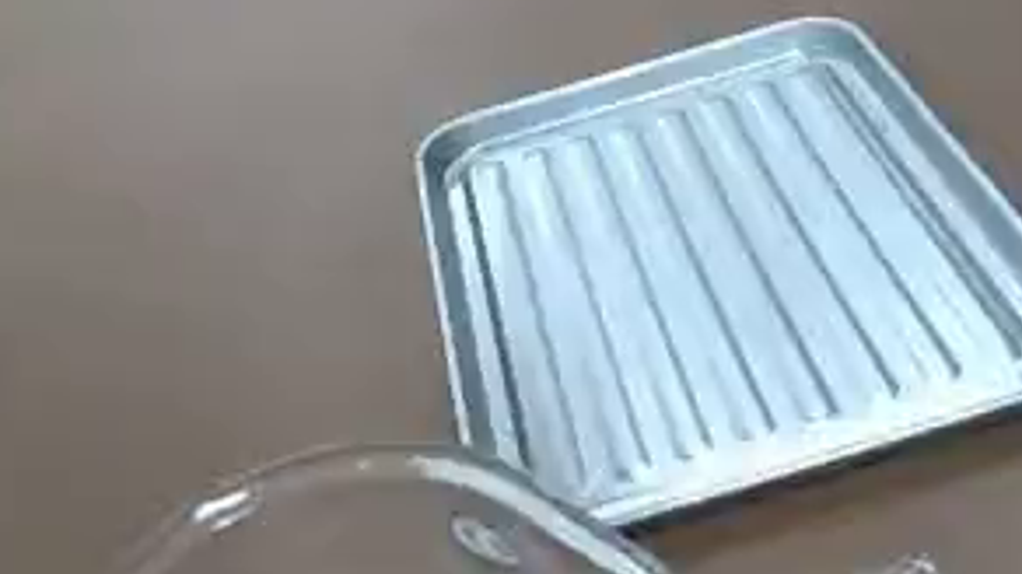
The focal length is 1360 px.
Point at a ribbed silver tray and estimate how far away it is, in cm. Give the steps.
Location: (726, 264)
Opposite edges: (450, 350), (996, 185)
Size in the image = √((996 − 450)² + (350 − 185)²) = 570 px
True size ≈ 19.7 cm
Depth = focal length × true size ÷ size in the image = 1360 × 19.7 ÷ 570 = 47.0 cm
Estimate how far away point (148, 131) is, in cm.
69.3
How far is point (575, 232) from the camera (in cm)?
52.1
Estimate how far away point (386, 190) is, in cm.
58.9
